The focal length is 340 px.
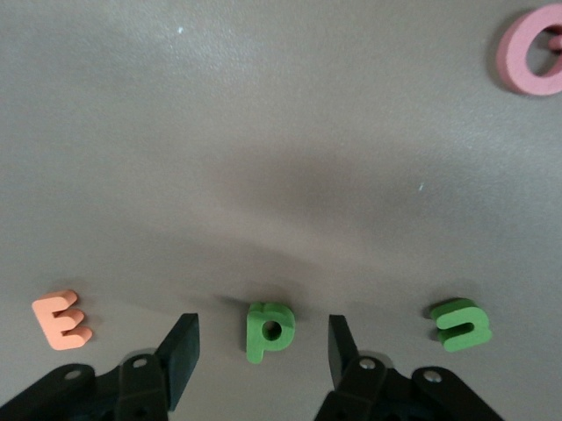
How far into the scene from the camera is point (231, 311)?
181 mm

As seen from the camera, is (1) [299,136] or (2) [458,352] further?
(2) [458,352]

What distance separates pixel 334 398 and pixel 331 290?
0.088 m

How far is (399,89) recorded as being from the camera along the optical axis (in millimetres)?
146

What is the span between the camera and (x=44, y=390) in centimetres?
9.8

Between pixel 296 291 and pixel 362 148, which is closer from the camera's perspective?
pixel 362 148

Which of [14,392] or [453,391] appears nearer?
[453,391]

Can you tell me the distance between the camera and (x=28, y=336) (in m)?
0.192

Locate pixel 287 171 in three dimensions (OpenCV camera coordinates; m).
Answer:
(0.002, -0.020, 0.158)

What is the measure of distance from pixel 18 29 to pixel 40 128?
0.135ft

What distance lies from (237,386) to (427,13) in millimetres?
209

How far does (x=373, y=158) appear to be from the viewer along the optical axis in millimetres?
155

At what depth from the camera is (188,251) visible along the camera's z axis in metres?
0.172

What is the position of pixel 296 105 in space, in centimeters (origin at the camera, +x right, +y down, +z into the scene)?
(0.6, -4.8, 15.0)

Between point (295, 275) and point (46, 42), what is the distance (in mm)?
154

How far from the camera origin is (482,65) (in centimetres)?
14.2

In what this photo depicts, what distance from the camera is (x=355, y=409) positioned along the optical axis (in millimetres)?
85

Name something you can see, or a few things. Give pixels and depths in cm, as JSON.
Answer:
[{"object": "green hooked letter", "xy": [463, 324], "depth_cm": 17.6}]
